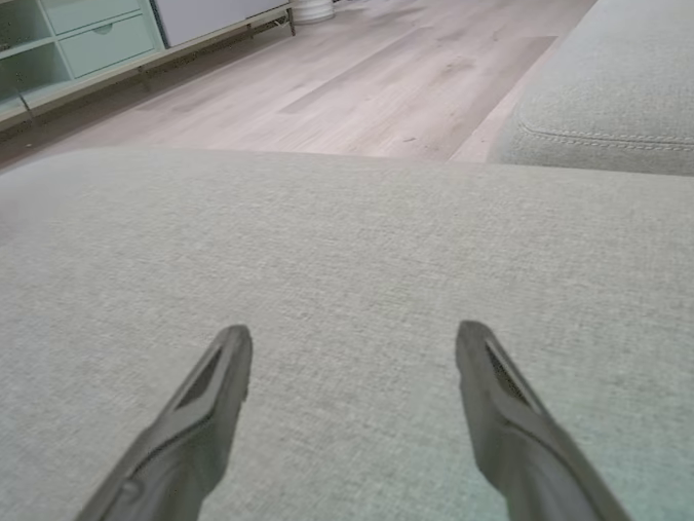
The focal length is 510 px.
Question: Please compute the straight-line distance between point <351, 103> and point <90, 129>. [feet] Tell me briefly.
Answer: Estimated: 3.3 ft.

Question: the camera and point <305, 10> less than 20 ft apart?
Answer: yes

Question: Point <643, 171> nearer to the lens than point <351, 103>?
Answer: yes

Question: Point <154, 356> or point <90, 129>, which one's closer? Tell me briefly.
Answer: Point <154, 356> is closest.

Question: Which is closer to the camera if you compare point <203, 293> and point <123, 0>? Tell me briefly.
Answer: Point <203, 293>, I think.

